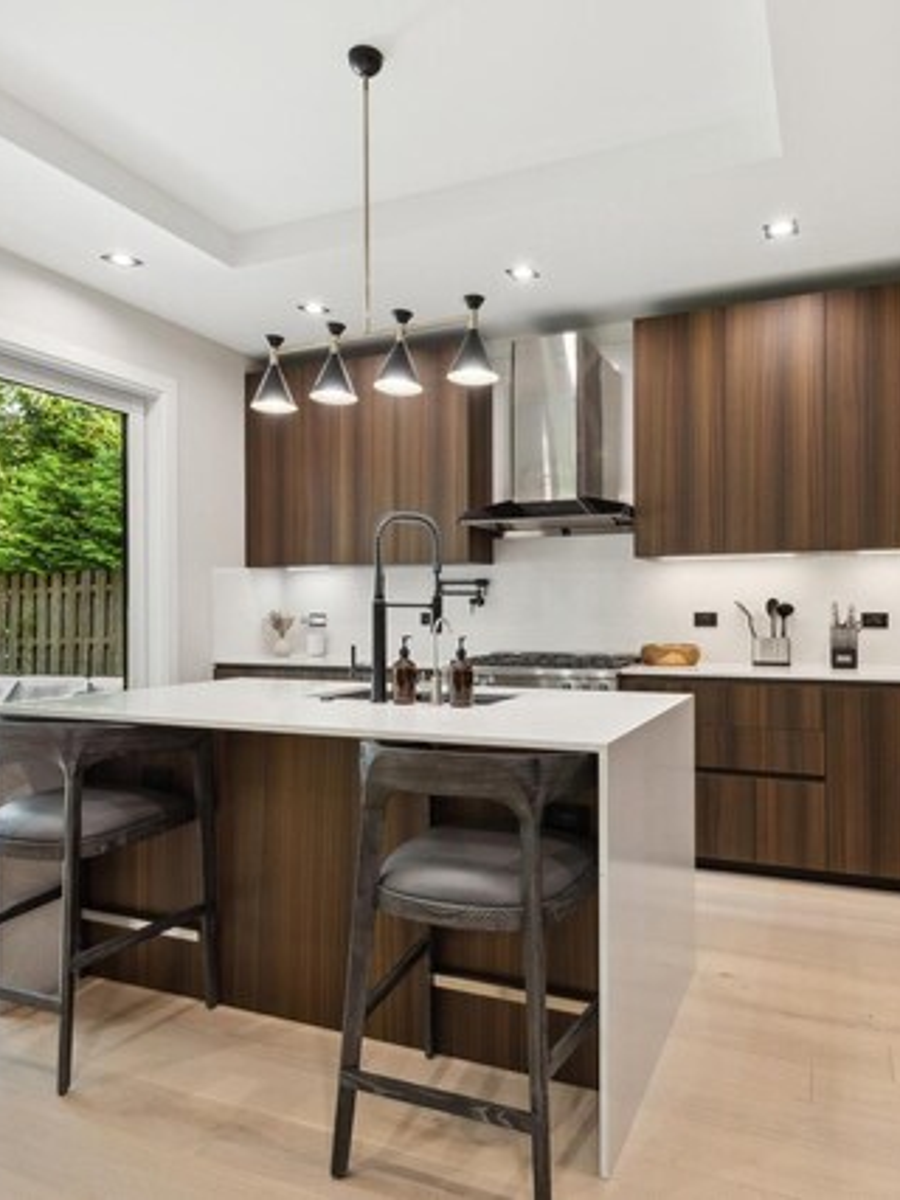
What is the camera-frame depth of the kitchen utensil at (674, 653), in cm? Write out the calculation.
Edge pixels: (640, 654), (701, 654)
True span across the view ≈ 29.6 cm
Span in the image = 701 - 640 = 61 px
Focal length ≈ 830 px
Depth = focal length · true span / span in the image = 830 · 29.6 / 61 = 402.8 cm
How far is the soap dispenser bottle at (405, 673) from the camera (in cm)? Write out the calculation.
Edge pixels: (408, 635), (403, 703)
True span across the view ≈ 19.9 cm
Span in the image = √((408 - 403)² + (703 - 635)²) = 68 px
Depth = focal length · true span / span in the image = 830 · 19.9 / 68 = 242.9 cm
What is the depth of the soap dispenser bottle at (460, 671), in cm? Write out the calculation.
Edge pixels: (459, 638), (463, 706)
True span across the view ≈ 18.9 cm
Span in the image = √((463 - 459)² + (706 - 638)²) = 68 px
Depth = focal length · true span / span in the image = 830 · 18.9 / 68 = 230.7 cm
